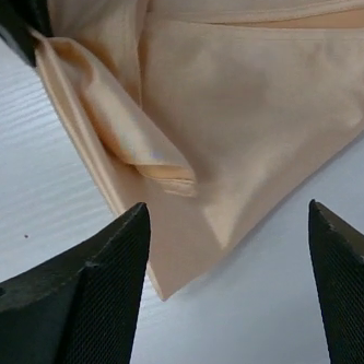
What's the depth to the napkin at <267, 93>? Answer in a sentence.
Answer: That's 237 millimetres.
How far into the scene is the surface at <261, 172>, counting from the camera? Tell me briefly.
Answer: Somewhere near 236 millimetres.
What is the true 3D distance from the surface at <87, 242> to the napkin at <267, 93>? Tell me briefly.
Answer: 154 millimetres or so.
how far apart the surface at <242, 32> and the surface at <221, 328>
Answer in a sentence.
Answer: My estimate is 168 millimetres.
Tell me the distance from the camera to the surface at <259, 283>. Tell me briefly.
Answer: About 240 millimetres.
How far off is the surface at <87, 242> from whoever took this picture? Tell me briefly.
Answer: 119 millimetres or so.
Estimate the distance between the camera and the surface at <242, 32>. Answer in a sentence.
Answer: It's roughly 239 millimetres from the lens.
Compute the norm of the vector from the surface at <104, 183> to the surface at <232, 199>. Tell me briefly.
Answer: Straight line: 70 millimetres.
